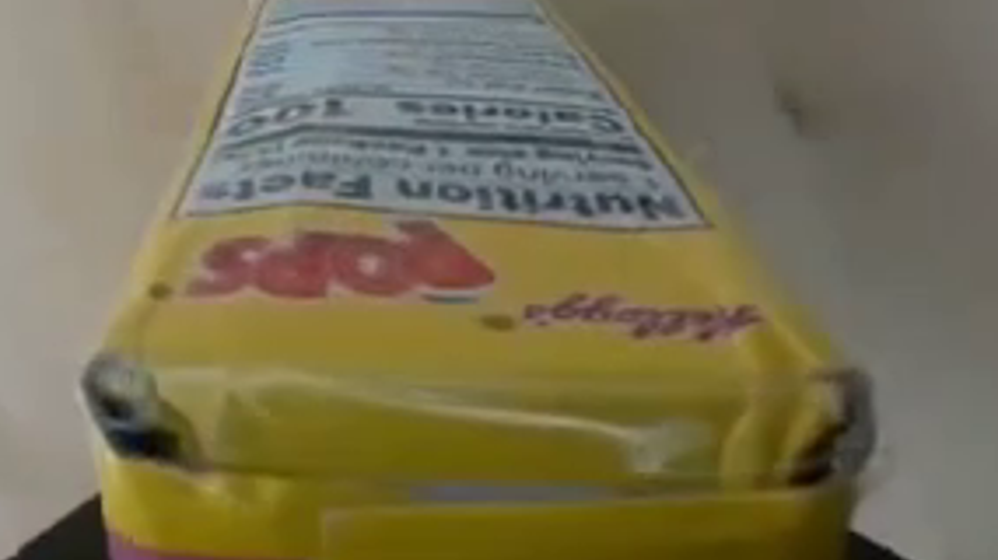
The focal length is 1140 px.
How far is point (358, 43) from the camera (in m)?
0.12
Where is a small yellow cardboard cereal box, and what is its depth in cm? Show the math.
Pixel: (474, 390)
Endpoints: (103, 439), (873, 439)
Span in the image = 873 - 103 = 770 px
Real span ~ 4.0 cm
Depth = focal length * real span / span in the image = 1140 * 4.0 / 770 = 5.9 cm
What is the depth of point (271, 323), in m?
0.06
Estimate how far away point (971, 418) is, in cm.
18.9
